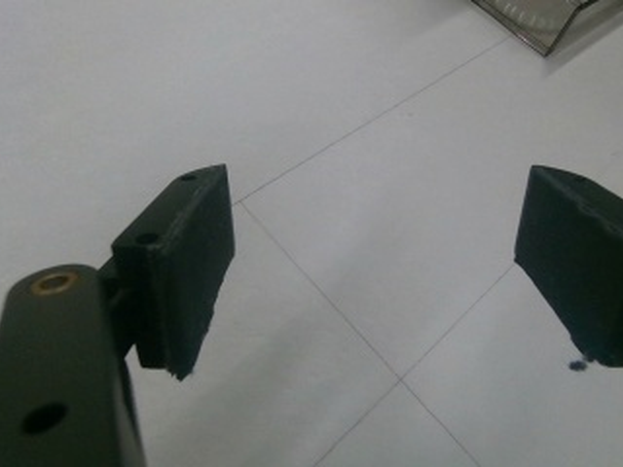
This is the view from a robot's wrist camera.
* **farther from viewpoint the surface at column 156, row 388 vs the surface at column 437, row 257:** the surface at column 437, row 257
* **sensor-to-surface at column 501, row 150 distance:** 7.7 in
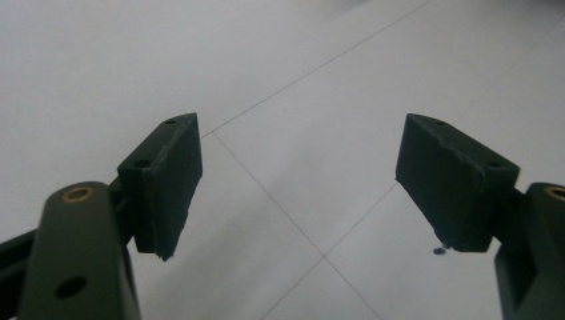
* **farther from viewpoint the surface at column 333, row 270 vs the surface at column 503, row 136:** the surface at column 503, row 136
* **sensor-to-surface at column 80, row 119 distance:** 6.4 in
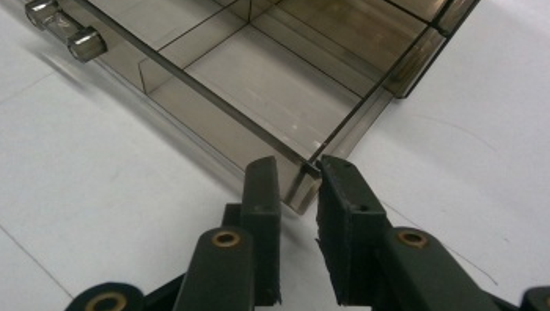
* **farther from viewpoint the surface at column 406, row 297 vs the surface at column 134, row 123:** the surface at column 134, row 123
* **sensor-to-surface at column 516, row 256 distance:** 5.3 in
